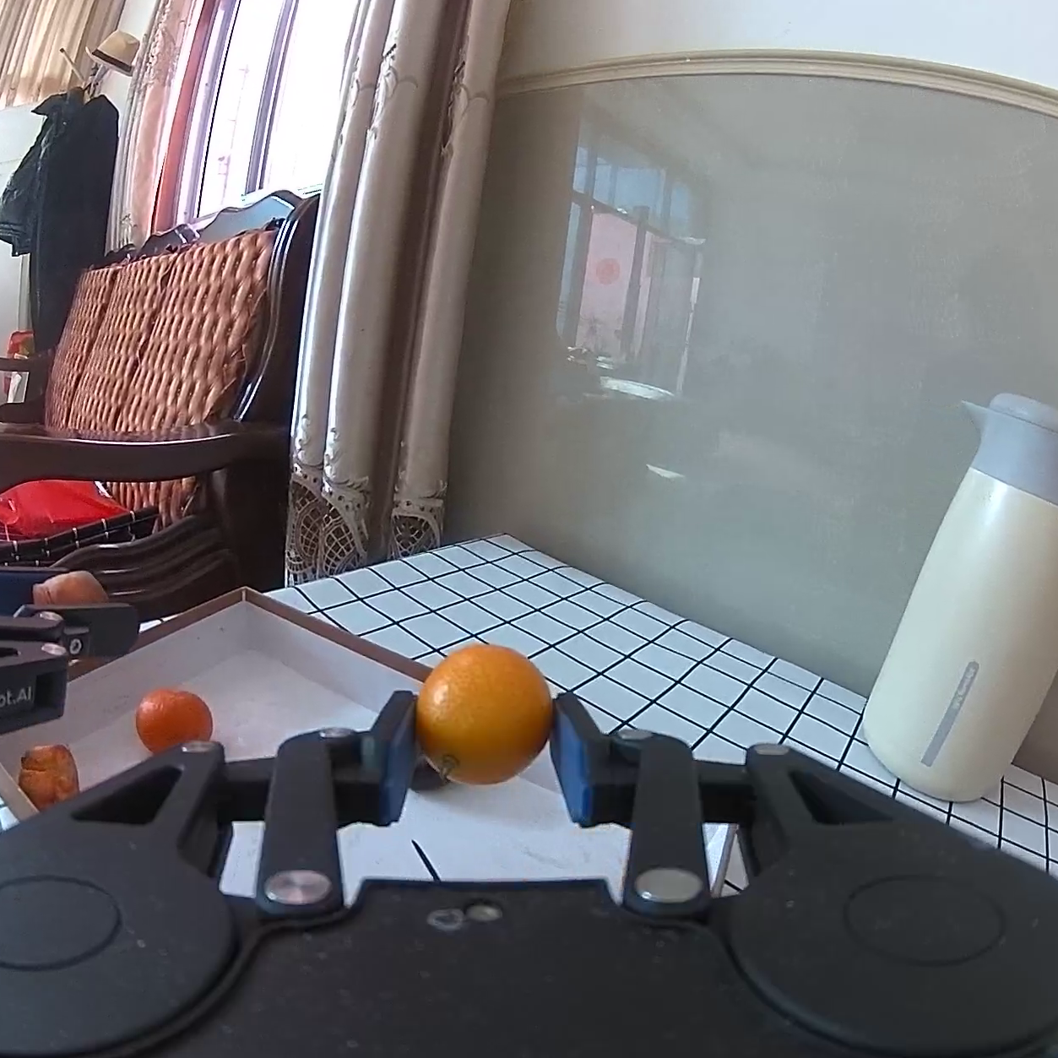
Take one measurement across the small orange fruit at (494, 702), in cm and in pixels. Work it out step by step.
Real size ≈ 3.1 cm
Edge pixels: (433, 764), (532, 665)
Apparent size = √((532 − 433)² + (764 − 665)²) = 140 px
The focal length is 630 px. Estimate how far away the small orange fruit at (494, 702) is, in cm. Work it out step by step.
Distance = focal length × real size / apparent size = 630 × 3.1 / 140 = 13.9 cm
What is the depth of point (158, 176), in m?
1.457
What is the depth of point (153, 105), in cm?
133.9
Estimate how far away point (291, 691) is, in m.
0.379
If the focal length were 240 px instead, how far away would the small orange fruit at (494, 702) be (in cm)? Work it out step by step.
Distance = focal length × real size / apparent size = 240 × 3.1 / 140 = 5.3 cm
